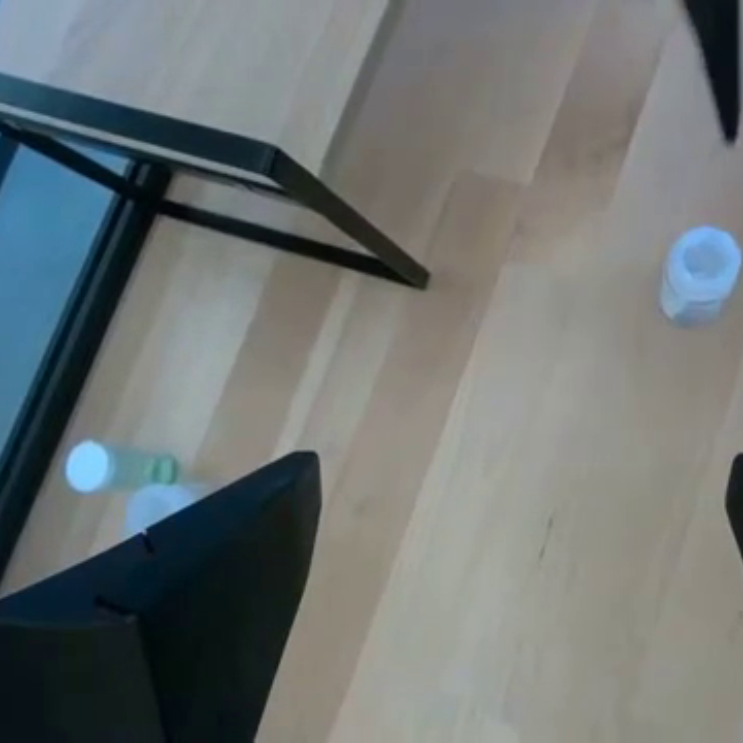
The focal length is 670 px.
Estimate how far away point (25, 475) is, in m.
0.426
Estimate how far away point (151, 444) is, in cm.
42.0
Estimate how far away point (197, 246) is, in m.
0.441
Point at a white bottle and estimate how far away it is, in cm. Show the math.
Position in the image: (700, 271)
Endpoints: (664, 268), (732, 285)
Apparent span = sqrt((732 - 664)^2 + (285 - 268)^2) = 70 px
True span ≈ 3.2 cm
Distance = focal length * true span / apparent span = 670 * 3.2 / 70 = 30.6 cm
